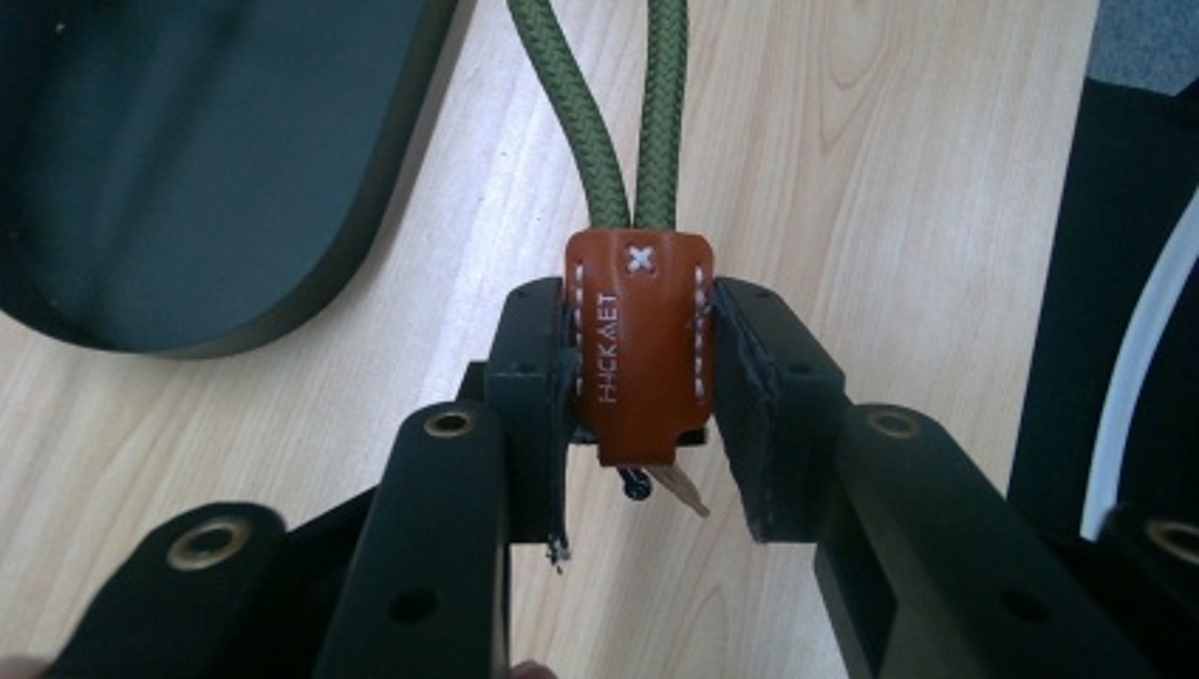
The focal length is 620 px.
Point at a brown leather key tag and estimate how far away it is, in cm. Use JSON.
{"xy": [637, 273], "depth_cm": 9.4}
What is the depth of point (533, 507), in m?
0.08
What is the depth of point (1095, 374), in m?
0.25
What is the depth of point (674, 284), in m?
0.10
